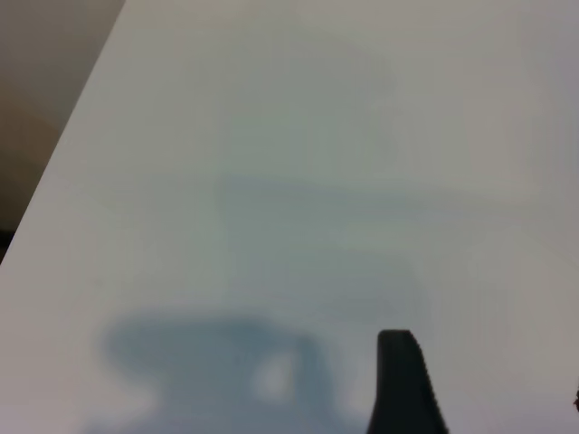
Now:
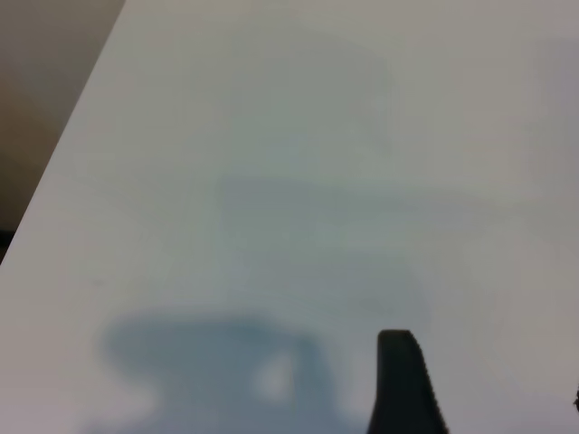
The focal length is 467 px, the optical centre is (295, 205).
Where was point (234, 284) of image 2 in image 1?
[233, 285]
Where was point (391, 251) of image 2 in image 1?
[390, 252]
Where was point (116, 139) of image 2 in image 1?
[114, 140]
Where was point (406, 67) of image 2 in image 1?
[406, 66]
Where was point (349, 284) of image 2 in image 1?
[348, 285]
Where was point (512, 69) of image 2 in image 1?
[512, 67]
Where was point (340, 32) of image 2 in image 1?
[339, 30]
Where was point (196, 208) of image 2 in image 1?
[195, 209]
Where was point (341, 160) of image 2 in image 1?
[340, 160]
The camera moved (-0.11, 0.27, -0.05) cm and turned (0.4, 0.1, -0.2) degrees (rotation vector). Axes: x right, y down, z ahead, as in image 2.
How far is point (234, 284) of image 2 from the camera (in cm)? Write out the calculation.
Same point in image 1: (233, 285)
Lens distortion: small
Corrected for the turn = (233, 285) rotated by (-0.4, -0.1, 0.2) degrees = (232, 288)
Shift in y = 288 - 284 = 4 px, too small to triangulate
Estimated depth ≈ 28.7 cm
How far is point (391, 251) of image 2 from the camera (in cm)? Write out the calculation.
Same point in image 1: (390, 252)
Lens distortion: small
Corrected for the turn = (390, 252) rotated by (-0.4, -0.1, 0.2) degrees = (389, 256)
Shift in y = 256 - 251 = 5 px, too small to triangulate
Estimated depth ≈ 30.1 cm
